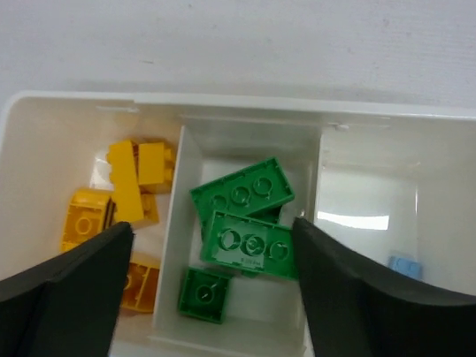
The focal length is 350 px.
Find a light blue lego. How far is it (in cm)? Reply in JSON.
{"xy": [410, 268], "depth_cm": 23.2}
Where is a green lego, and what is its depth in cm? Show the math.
Location: (205, 286)
Edge pixels: (199, 318), (209, 271)
Size in the image = √((209 − 199)² + (318 − 271)²) = 48 px
Real size ≈ 3.2 cm
Depth = focal length × real size / size in the image = 350 × 3.2 / 48 = 23.3 cm
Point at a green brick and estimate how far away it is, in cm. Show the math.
Location: (246, 244)
Edge pixels: (248, 271), (258, 220)
Size in the image = √((258 − 248)² + (271 − 220)²) = 52 px
Real size ≈ 3.3 cm
Depth = focal length × real size / size in the image = 350 × 3.3 / 52 = 22.2 cm
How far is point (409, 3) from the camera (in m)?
0.28
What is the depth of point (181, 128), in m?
0.22
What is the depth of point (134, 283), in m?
0.24
